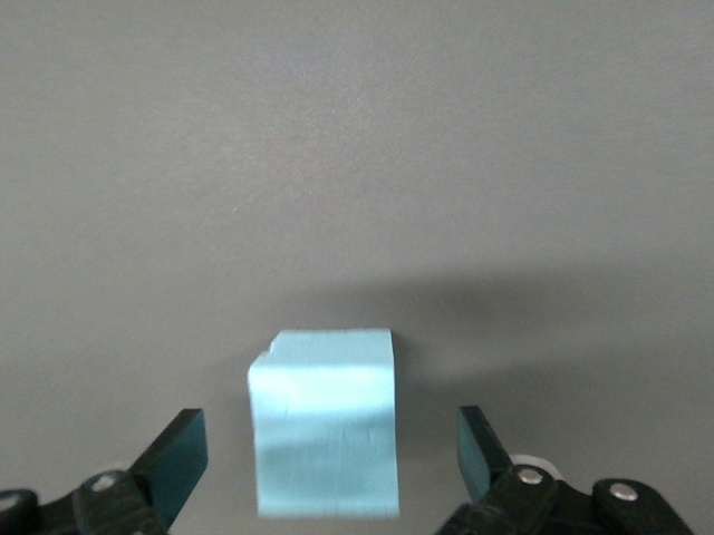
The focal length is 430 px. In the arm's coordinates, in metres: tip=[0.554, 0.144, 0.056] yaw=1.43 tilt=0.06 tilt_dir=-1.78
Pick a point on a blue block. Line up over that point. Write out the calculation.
Blue block: at (320, 387)
Spot straight below the gripper: (333, 435)
Error right in the image ≈ -0.005 m
Error up in the image ≈ 0.020 m
Image right, in the arm's axes = (cos(yaw), sin(yaw)) = (cos(1.43), sin(1.43)) = (0.140, 0.990)
Image up, in the arm's axes = (-sin(yaw), cos(yaw)) = (-0.990, 0.140)
Move = error right * image right + error up * image up = -0.005 * (0.140, 0.990) + 0.020 * (-0.990, 0.140) = (-0.021, -0.002) m
Goal = tip + move = (0.554, 0.144) + (-0.021, -0.002) = (0.533, 0.142) m
Length of the move = sqrt((-0.021)^2 + (-0.002)^2) = 0.021 m
Lined up to begin with (within 0.02 m)? 0.021 >= 0.02, so no
